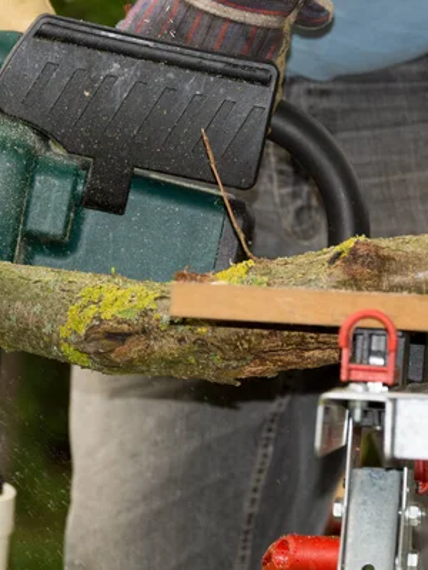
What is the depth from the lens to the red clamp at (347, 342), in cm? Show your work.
Edge pixels: (368, 309), (368, 383)
Actual size across the line of sight: about 4.1 cm
Size in pixels = 383 - 309 = 74 px
Focal length: about 4990 px
Depth = focal length * actual size / size in pixels = 4990 * 4.1 / 74 = 276.5 cm
